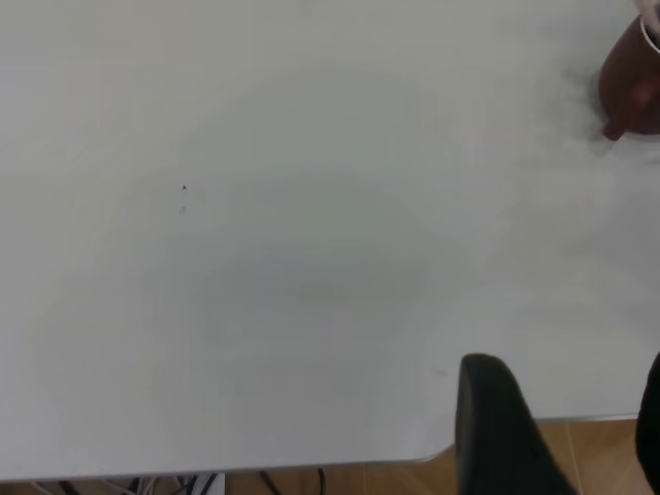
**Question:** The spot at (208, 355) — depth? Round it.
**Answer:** Roughly 0.48 metres from the viewpoint.

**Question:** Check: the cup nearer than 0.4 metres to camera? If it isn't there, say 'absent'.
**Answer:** Nope.

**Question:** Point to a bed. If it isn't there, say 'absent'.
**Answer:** absent

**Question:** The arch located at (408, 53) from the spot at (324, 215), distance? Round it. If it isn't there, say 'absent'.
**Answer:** absent

